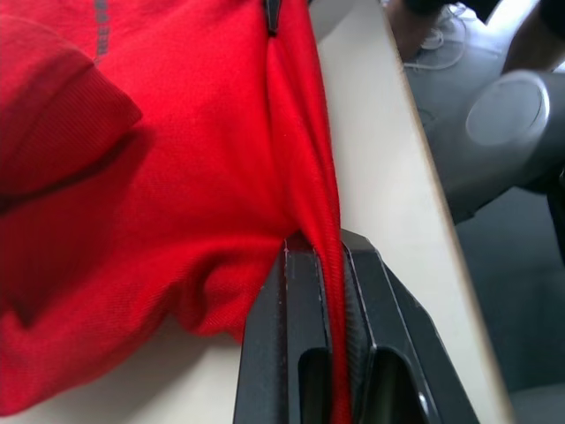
(1) Which has the lower depth value, the point at (x=373, y=146) or the point at (x=137, y=244)?
Solution: point at (x=137, y=244)
(2) If I'm looking through this camera, how far away is the point at (x=121, y=106) (mm)? No need to be exact. Just the number.
Solution: 101
(3) Does the gap between the lens and the point at (x=72, y=48) exceed 200 mm?
Solution: no
(4) Say which is more distant from the camera: the point at (x=292, y=113) or the point at (x=350, y=327).
Solution: point at (x=292, y=113)
(5) For this image, determine the depth of the point at (x=146, y=145). Give it in mm. No need to be exact. Just the number.
Solution: 108
